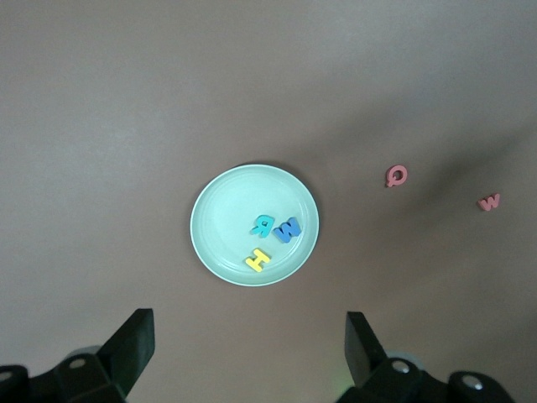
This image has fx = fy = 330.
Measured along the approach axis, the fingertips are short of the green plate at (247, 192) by 35.2 centimetres.
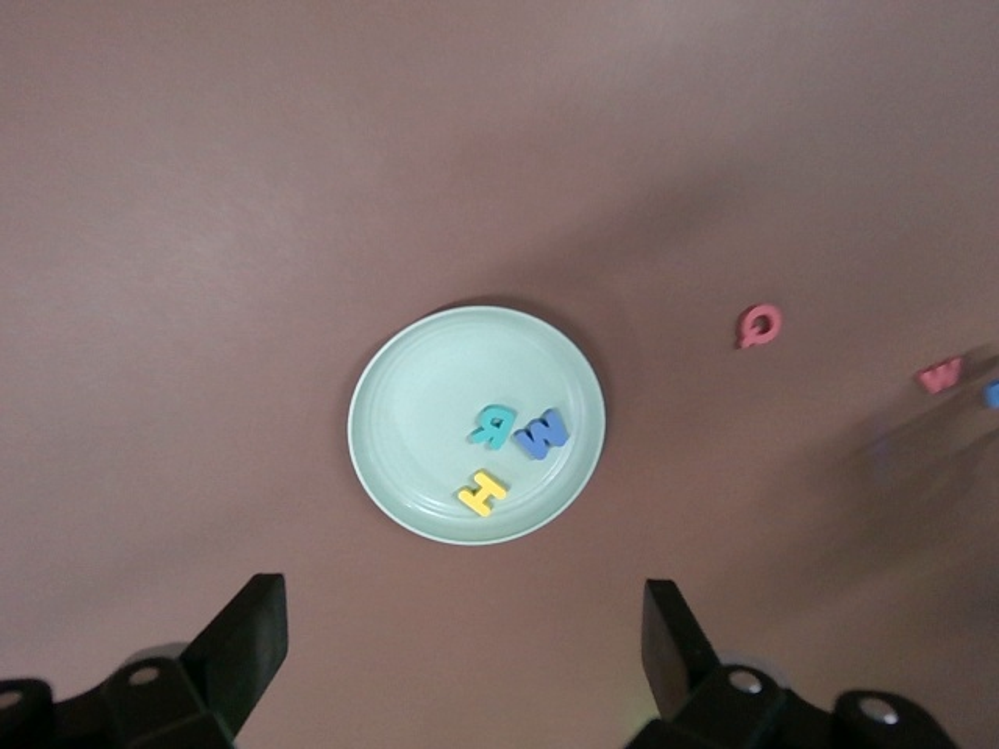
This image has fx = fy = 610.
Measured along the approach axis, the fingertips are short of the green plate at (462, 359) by 31.4 centimetres.
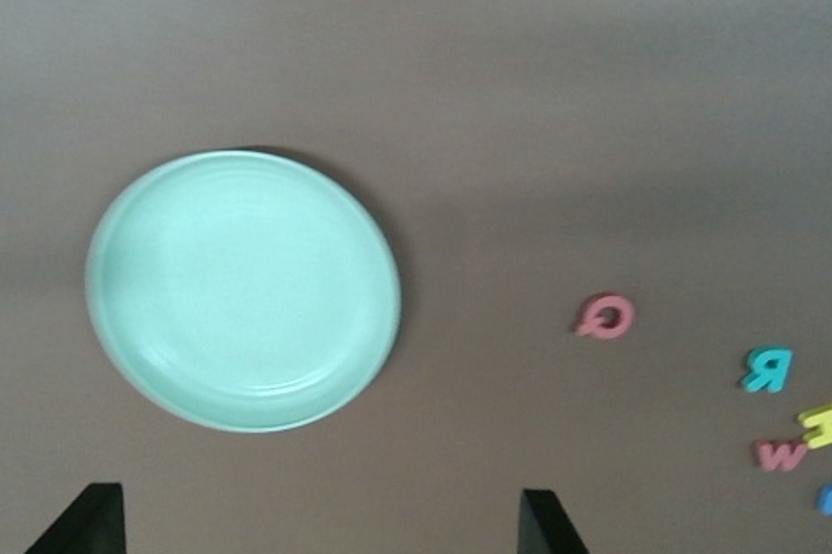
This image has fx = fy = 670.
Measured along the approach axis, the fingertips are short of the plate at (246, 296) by 29.8 centimetres.
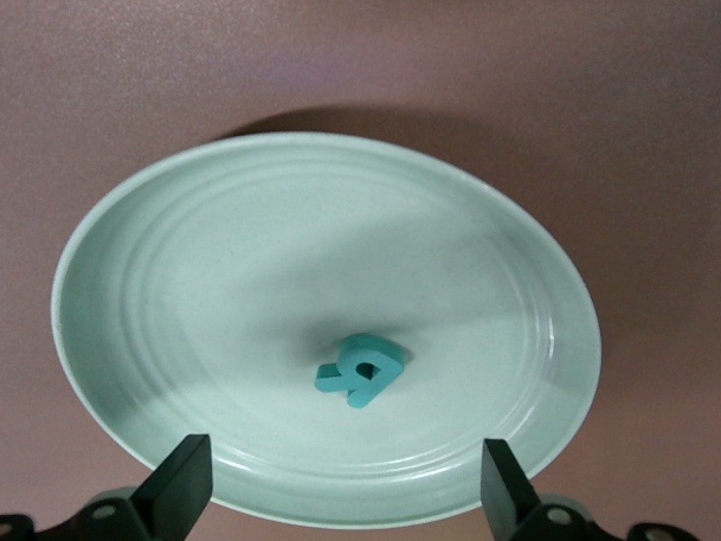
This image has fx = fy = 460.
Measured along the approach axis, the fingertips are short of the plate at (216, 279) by 1.5 centimetres.
